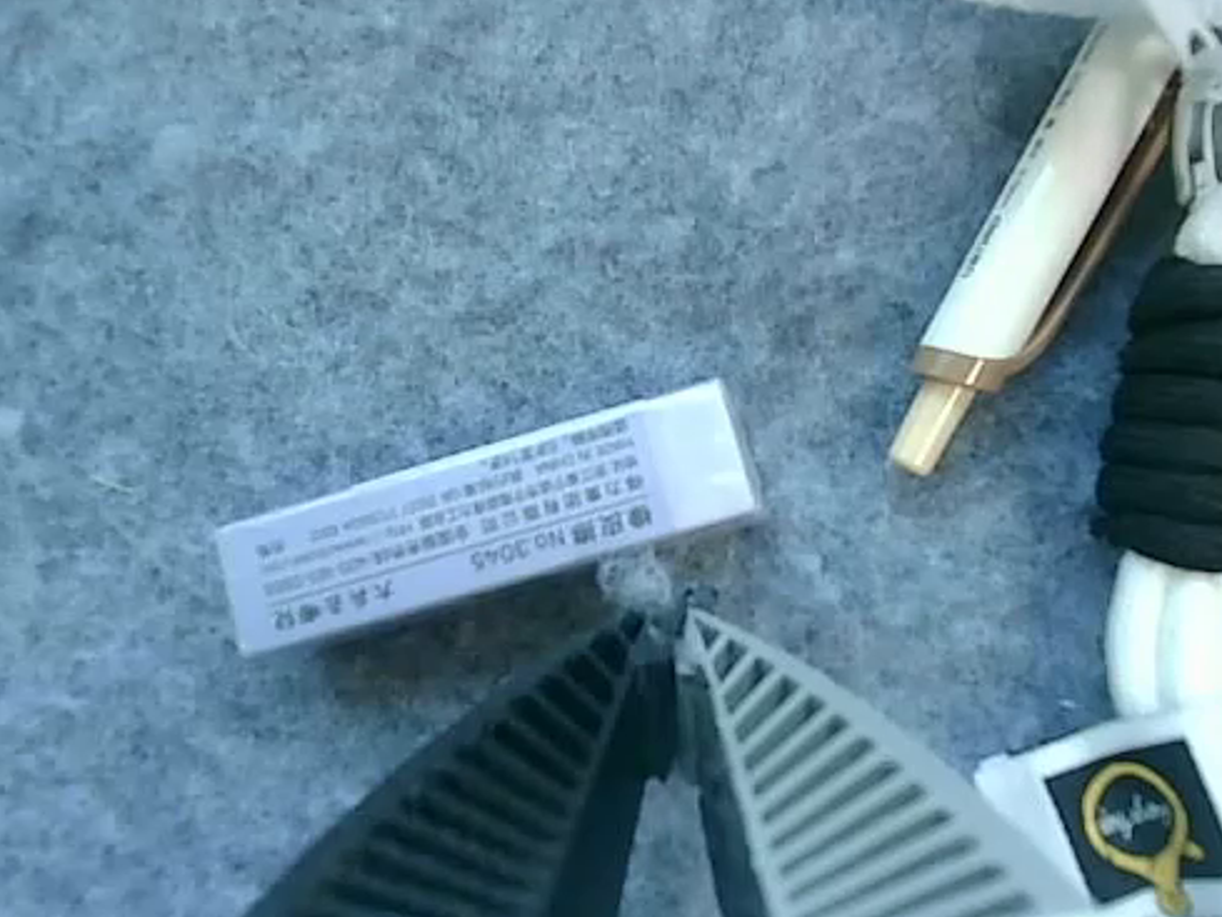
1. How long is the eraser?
5.9cm.
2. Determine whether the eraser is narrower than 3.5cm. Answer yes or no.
Yes.
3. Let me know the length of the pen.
5.5cm.
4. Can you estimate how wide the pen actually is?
1.4cm.
